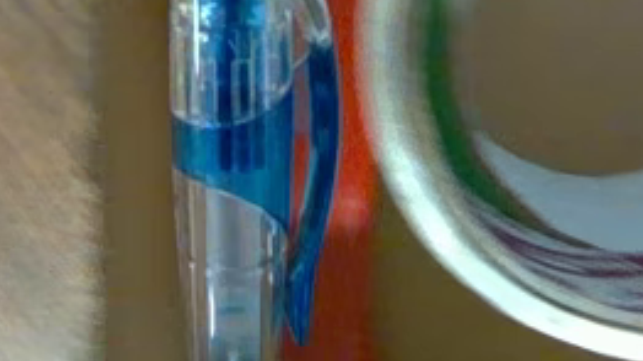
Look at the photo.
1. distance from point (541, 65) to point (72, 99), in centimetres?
roughly 10.9cm
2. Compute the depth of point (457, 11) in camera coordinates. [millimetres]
roughly 178mm
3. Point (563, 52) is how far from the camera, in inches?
roughly 7.1in
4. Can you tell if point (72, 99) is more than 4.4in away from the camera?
yes
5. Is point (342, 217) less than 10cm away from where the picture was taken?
no
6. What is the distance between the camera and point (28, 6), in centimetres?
roughly 18.1cm
